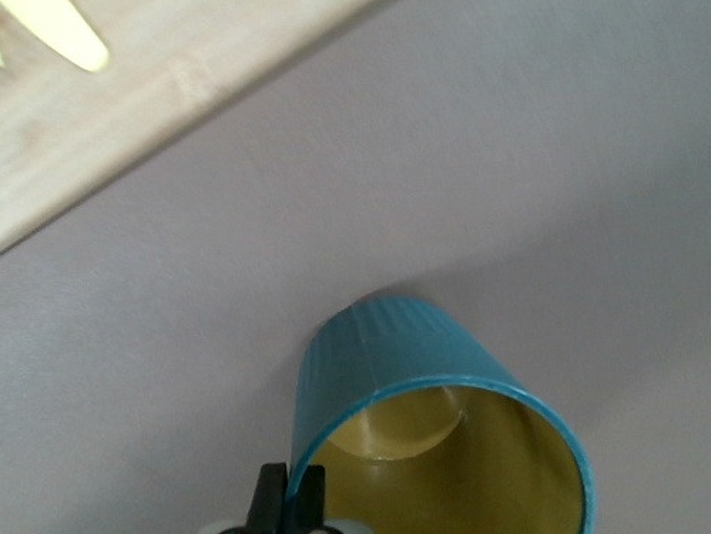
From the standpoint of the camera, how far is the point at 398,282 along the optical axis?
0.740ft

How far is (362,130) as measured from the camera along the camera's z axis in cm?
21.7

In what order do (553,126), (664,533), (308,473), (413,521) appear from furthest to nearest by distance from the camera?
(664,533), (553,126), (413,521), (308,473)

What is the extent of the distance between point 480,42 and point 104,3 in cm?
13.8

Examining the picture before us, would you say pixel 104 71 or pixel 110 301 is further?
pixel 110 301

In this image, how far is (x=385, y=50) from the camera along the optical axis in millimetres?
214

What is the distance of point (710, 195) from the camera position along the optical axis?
0.220 meters

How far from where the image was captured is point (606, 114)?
21.6 cm

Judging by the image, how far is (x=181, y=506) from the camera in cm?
24.5

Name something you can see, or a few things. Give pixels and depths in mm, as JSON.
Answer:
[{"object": "cup", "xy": [439, 449], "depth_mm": 227}]

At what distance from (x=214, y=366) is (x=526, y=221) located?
142mm

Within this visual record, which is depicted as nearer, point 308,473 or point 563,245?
point 308,473

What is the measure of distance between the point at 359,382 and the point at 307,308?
87mm

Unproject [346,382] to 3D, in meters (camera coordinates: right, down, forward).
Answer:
(-0.002, 0.031, 0.148)

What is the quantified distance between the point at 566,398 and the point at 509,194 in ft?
0.292

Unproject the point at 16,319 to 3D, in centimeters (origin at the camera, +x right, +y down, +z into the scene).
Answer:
(-14.7, 2.3, 23.0)

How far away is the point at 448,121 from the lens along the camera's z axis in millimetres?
219

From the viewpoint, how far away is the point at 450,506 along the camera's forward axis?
0.197 metres
